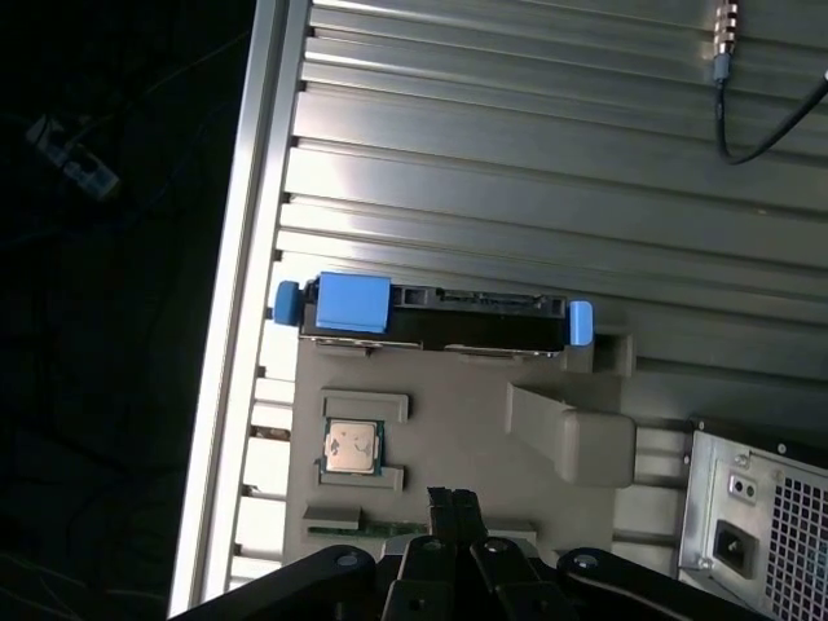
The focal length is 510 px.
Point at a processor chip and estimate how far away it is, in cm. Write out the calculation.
Position in the image: (352, 440)
Endpoints: (324, 445), (377, 448)
Apparent size = sqrt((377 - 324)**2 + (448 - 445)**2) = 53 px
Real size ~ 3.4 cm
Depth = focal length * real size / apparent size = 510 * 3.4 / 53 = 32.7 cm
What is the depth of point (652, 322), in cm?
35.3
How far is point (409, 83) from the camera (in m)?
0.354
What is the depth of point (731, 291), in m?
0.356
